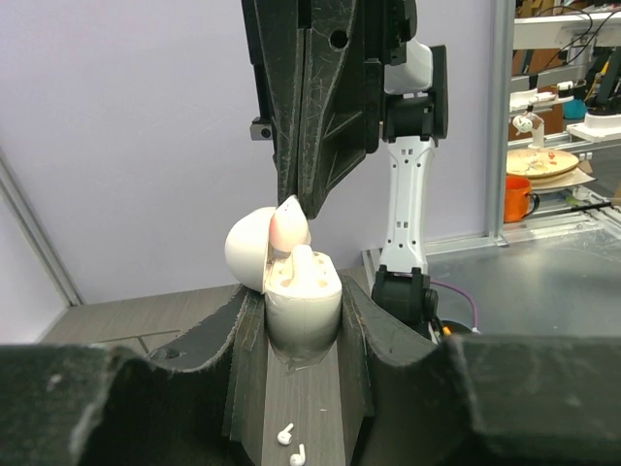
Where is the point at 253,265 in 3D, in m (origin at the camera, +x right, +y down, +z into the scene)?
(-0.019, 0.010, 0.123)

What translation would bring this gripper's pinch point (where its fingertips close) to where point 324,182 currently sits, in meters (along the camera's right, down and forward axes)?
(0.009, -0.043, 0.026)

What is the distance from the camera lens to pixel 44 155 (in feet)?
2.563

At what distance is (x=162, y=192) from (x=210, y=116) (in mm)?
199

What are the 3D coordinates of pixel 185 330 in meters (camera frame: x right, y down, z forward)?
(-0.246, 0.187, 0.743)

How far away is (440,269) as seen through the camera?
770 mm

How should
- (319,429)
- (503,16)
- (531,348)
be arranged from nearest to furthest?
(531,348) < (319,429) < (503,16)

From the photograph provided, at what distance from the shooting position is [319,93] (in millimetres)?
164

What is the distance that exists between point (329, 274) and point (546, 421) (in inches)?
3.81

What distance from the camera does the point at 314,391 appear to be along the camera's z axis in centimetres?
56.2

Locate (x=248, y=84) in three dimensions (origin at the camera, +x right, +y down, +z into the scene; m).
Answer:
(-0.118, -0.283, 0.716)

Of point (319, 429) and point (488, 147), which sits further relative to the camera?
point (488, 147)

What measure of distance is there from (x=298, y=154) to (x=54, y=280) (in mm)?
963

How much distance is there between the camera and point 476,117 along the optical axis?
73.0 cm

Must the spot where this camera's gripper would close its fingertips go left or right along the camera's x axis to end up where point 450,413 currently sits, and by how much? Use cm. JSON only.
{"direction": "right", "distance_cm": 1.7}

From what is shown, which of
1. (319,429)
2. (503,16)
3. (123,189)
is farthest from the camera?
(123,189)

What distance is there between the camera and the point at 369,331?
3.43 inches

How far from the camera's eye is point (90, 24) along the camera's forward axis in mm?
671

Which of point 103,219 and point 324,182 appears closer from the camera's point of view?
point 324,182

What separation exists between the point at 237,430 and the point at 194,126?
29.86 inches

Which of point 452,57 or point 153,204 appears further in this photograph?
point 153,204

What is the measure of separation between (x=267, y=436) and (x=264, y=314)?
0.467m

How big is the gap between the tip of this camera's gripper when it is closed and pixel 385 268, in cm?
40.4

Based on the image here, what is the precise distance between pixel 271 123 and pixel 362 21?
0.239 feet

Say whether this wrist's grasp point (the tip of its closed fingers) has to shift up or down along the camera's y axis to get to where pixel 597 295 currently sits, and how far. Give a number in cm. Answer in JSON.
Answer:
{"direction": "down", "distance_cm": 8.3}

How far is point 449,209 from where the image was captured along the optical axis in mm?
821

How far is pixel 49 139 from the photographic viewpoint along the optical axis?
2.511ft
